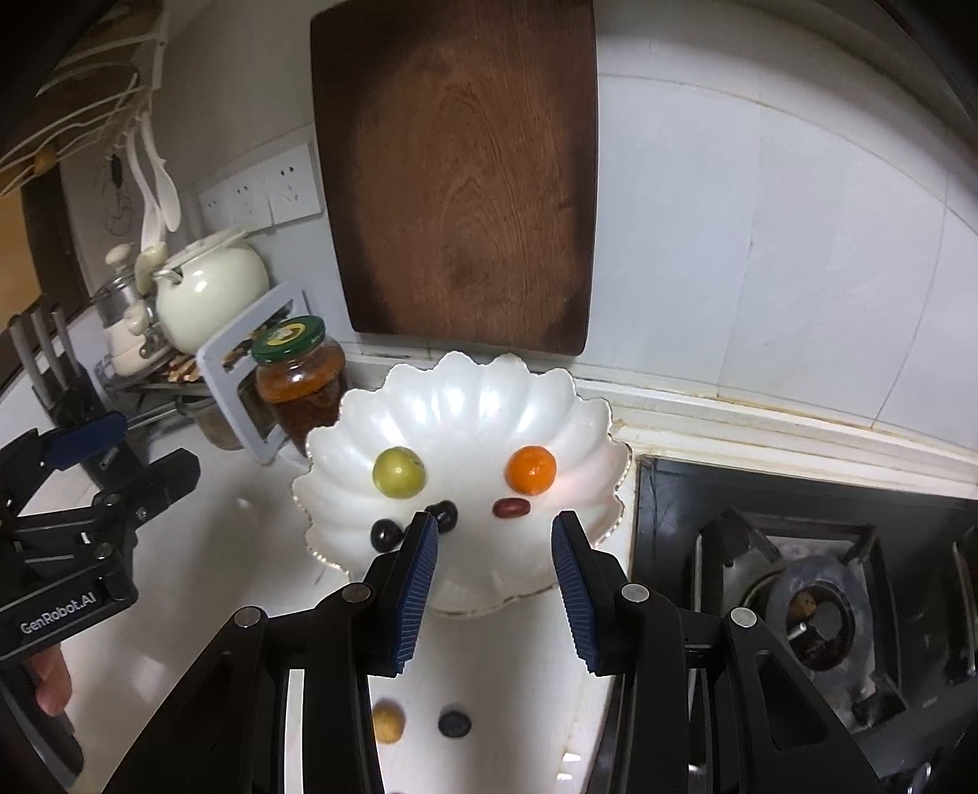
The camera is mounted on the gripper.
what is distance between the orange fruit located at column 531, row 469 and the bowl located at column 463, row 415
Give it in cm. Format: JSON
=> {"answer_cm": 11.9}
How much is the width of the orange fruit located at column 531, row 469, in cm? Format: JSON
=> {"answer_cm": 4.5}
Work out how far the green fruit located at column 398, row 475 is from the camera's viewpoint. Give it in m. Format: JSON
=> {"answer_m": 0.314}
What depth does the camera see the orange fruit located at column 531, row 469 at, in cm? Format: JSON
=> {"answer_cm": 32.0}
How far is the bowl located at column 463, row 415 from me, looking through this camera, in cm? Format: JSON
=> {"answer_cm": 40.7}
